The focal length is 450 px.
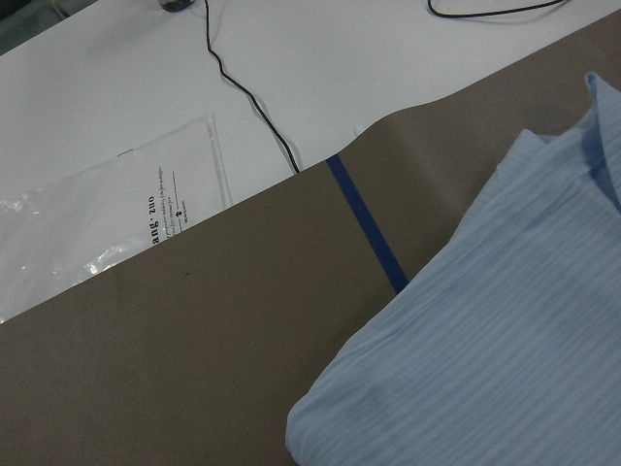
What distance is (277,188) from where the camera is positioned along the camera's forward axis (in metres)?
0.346

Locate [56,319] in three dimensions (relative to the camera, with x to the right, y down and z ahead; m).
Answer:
(-0.198, 0.066, 0.351)

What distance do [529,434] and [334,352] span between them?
11.0 cm

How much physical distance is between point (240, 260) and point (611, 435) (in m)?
0.236

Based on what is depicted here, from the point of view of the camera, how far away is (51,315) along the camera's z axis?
1.164 feet

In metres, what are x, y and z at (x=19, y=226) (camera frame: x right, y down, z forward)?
(-0.377, -0.012, 0.583)

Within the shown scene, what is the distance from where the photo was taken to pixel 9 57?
82.7cm

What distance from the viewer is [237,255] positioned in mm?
328

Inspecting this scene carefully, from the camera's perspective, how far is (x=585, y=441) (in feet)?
0.700

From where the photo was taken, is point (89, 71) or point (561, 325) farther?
point (89, 71)

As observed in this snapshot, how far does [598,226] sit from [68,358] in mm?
364

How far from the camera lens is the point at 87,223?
21.43 inches

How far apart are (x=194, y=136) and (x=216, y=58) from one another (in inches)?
5.51

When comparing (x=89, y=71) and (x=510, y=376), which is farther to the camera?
(x=89, y=71)

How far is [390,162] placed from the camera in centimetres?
32.4

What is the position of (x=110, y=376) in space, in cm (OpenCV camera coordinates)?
(-13.9, 9.7, 31.2)

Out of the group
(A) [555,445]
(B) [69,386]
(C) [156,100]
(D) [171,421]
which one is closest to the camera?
(A) [555,445]

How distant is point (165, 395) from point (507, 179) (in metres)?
0.256

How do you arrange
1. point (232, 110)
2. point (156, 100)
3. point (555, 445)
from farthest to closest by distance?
point (156, 100) → point (232, 110) → point (555, 445)

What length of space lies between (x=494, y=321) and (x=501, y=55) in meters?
0.345

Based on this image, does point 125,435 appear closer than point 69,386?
Yes

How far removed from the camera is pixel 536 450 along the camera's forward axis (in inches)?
8.46

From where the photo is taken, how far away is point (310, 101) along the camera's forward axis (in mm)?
533
